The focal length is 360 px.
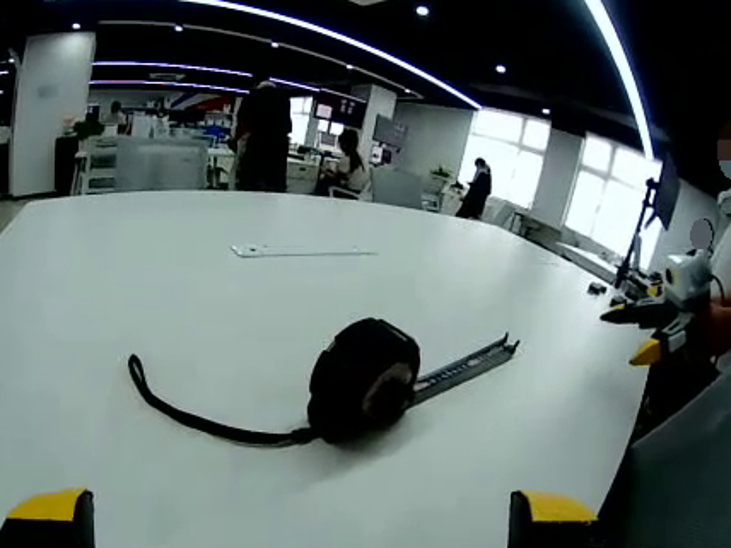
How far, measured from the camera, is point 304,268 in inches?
22.34

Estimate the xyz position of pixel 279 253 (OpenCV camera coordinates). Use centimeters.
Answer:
(-14.7, -3.7, 61.0)

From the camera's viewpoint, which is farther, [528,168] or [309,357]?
[528,168]

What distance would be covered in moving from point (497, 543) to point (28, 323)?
47.3cm

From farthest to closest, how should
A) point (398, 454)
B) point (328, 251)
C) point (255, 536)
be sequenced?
point (328, 251) > point (398, 454) > point (255, 536)

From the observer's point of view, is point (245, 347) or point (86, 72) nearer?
point (245, 347)

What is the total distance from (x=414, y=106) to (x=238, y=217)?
753.9 cm

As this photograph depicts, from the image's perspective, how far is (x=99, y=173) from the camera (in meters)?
2.275

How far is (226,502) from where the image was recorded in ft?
0.557

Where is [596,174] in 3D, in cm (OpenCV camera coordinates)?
(383.9, -177.3, 491.8)

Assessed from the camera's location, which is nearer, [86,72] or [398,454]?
[398,454]

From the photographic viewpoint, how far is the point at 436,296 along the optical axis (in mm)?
607

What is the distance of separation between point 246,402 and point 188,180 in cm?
152.6

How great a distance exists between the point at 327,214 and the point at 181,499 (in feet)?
3.093

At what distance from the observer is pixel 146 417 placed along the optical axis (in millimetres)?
209

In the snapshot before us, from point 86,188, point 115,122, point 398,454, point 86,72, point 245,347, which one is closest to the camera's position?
point 398,454

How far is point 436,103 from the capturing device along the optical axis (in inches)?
273.28

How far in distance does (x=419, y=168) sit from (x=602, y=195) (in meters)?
3.583

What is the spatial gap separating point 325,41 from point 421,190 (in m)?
4.347

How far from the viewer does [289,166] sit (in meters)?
3.439

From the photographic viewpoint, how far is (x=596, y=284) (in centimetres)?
129.1

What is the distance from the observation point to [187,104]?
5578mm

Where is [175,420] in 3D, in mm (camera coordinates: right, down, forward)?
(-135, 103, 216)
